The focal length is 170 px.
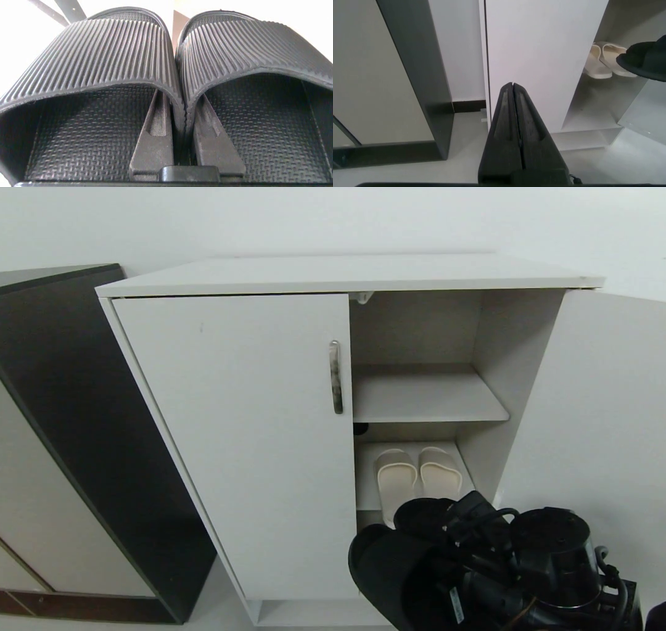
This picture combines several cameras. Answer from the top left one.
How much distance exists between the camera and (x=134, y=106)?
0.361 feet
